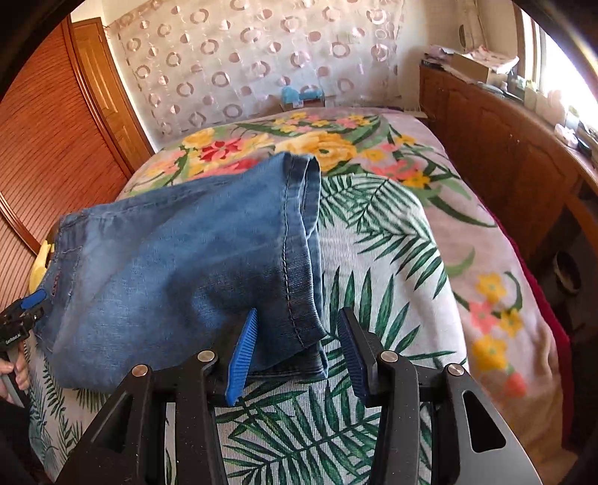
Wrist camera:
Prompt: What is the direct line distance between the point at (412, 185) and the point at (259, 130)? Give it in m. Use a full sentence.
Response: The distance of the point at (412, 185) from the point at (259, 130) is about 0.747 metres.

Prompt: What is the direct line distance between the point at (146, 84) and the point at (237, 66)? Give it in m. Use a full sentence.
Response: The distance of the point at (146, 84) from the point at (237, 66) is about 0.836 metres.

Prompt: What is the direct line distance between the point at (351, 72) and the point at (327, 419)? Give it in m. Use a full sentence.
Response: The distance of the point at (351, 72) from the point at (327, 419) is about 1.908 metres.

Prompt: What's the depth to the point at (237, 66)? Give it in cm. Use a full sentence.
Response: The depth of the point at (237, 66) is 127.5 centimetres.

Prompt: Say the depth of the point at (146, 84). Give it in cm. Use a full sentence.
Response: Measured from the camera, the point at (146, 84) is 126.0 centimetres away.

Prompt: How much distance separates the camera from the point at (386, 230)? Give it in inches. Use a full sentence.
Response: The distance from the camera to the point at (386, 230) is 7.5 inches.

